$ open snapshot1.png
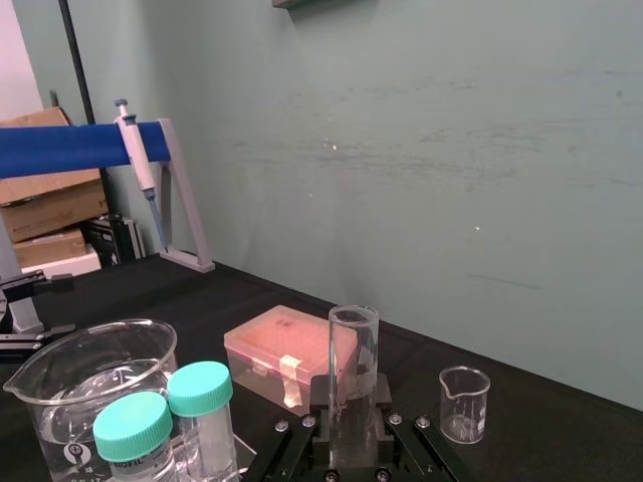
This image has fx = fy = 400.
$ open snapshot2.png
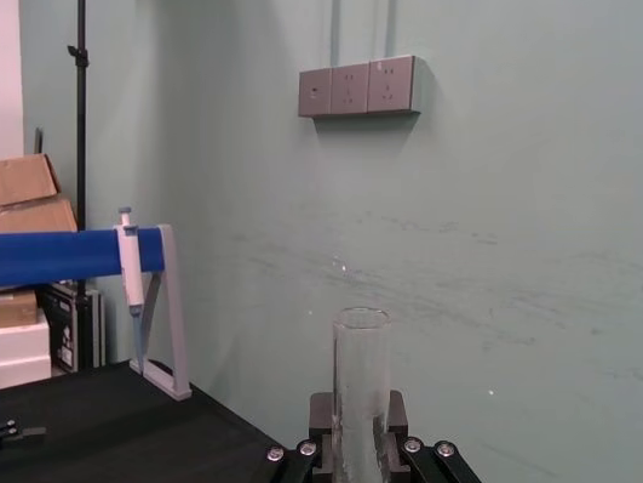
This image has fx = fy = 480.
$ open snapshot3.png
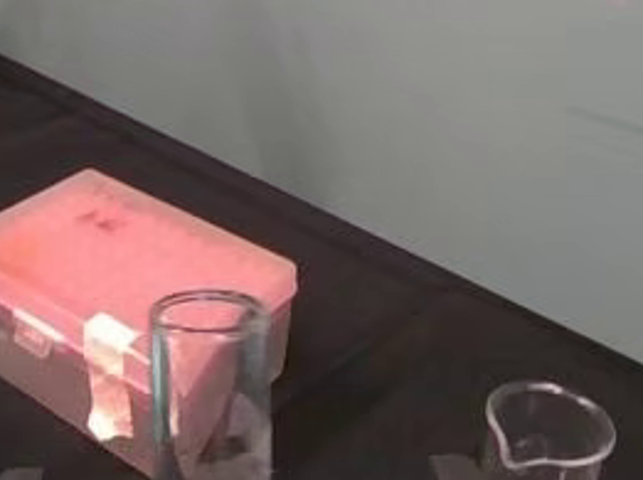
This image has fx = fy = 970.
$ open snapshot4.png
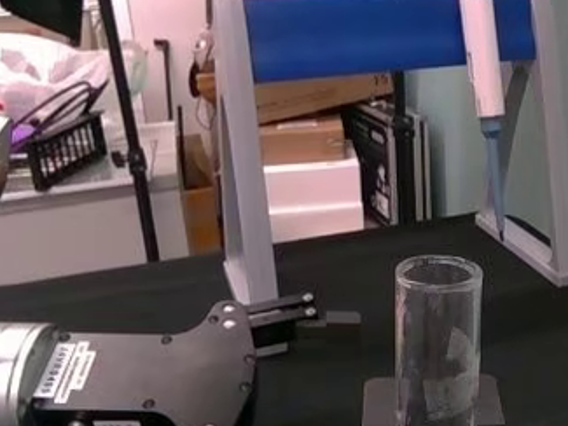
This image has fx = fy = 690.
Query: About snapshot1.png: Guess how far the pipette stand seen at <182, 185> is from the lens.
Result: About 70.4 centimetres.
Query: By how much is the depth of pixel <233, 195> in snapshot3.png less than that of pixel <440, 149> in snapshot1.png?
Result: 16.9 centimetres.
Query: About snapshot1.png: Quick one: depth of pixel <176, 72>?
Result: About 119.4 centimetres.
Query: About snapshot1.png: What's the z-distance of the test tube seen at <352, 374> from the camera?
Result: About 14.4 centimetres.
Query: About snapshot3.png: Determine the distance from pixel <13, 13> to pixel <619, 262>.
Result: About 74.6 centimetres.
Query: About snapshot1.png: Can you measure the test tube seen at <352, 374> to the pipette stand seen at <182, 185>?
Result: About 63.9 centimetres.
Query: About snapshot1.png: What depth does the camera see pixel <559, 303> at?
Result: About 62.8 centimetres.
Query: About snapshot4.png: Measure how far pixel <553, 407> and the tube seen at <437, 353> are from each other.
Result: About 36.8 centimetres.
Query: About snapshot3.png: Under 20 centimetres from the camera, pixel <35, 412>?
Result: No.
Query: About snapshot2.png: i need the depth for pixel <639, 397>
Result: About 59.4 centimetres.
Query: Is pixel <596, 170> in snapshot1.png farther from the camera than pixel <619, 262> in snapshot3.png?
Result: No.
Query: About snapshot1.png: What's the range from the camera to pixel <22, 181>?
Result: About 151.5 centimetres.
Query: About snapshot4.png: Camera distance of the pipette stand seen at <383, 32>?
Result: About 55.7 centimetres.
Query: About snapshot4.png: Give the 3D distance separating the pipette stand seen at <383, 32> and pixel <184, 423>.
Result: About 36.0 centimetres.
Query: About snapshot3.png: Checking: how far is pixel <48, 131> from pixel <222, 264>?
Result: About 23.8 centimetres.
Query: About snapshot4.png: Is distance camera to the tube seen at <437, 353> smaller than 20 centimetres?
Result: Yes.
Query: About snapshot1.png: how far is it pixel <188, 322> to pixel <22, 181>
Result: About 142.4 centimetres.
